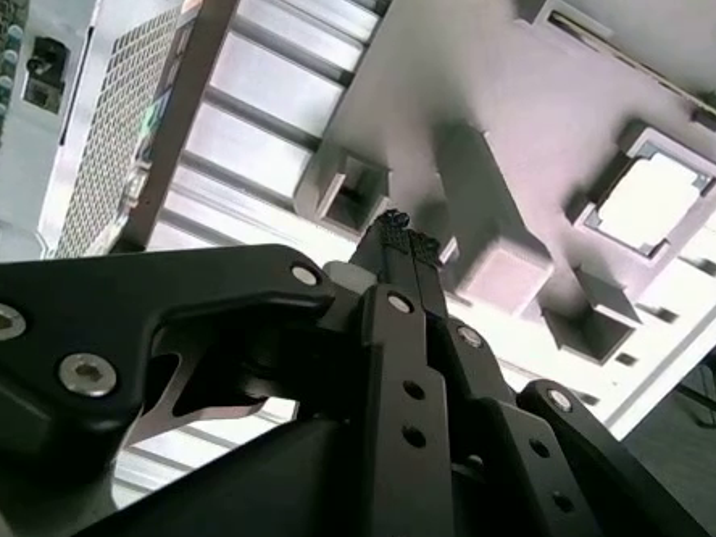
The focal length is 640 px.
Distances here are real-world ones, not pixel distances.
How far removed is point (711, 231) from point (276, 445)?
14.90 inches

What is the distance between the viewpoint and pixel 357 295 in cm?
12.7

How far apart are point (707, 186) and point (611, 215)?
0.053m

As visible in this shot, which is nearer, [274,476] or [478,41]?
[274,476]

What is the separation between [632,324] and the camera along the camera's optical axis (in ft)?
1.190

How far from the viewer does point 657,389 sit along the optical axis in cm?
44.3

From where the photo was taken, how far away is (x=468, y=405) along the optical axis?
4.13 inches

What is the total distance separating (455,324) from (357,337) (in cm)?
2.7

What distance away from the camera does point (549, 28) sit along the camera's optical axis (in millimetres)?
301

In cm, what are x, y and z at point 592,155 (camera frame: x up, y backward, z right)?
(6.2, -35.5, 12.8)

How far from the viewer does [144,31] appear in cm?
22.3

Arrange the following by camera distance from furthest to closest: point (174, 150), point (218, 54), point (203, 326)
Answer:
point (174, 150), point (218, 54), point (203, 326)

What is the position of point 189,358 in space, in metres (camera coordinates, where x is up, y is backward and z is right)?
(-0.014, -0.097, -0.026)

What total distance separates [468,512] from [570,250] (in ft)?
1.058

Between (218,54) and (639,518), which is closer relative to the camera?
(639,518)

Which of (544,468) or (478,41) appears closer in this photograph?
(544,468)

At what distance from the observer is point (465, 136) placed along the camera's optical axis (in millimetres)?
341

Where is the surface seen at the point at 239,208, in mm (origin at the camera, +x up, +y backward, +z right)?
(35, -379, -70)

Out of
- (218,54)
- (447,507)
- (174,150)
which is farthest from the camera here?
(174,150)

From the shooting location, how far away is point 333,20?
327mm

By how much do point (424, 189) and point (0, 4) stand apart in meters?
0.232

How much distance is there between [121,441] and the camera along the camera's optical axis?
73 mm
